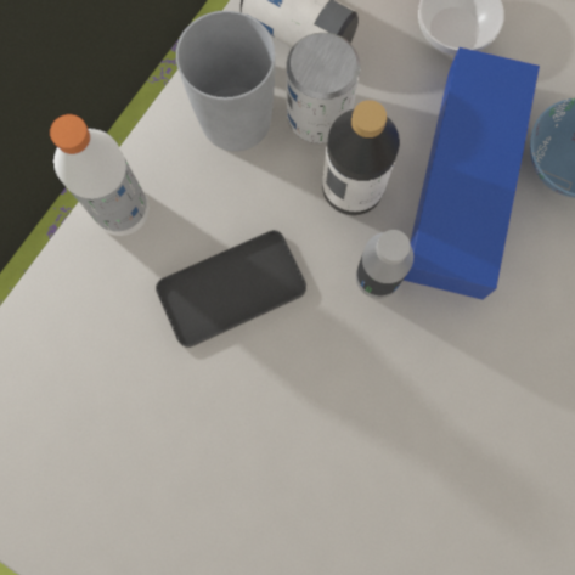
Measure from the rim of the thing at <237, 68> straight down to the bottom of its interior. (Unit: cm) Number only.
13
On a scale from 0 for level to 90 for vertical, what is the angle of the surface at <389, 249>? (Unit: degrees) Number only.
1
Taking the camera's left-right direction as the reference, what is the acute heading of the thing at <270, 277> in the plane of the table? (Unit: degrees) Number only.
25
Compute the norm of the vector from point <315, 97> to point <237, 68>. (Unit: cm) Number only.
13
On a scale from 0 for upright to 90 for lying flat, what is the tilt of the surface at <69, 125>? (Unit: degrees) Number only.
90
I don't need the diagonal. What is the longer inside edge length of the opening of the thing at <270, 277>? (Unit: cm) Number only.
15
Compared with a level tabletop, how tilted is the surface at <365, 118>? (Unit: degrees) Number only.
0
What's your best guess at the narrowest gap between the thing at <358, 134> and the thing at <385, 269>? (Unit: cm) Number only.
5
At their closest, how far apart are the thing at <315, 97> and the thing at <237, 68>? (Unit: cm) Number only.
1
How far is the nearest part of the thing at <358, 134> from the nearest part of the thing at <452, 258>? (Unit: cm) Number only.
4
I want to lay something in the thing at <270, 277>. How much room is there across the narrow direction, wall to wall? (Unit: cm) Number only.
8
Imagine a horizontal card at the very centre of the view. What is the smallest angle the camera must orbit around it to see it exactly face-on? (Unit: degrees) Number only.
13
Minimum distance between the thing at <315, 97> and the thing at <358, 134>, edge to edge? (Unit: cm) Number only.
2
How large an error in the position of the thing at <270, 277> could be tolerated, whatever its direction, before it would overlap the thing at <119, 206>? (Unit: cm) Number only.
6
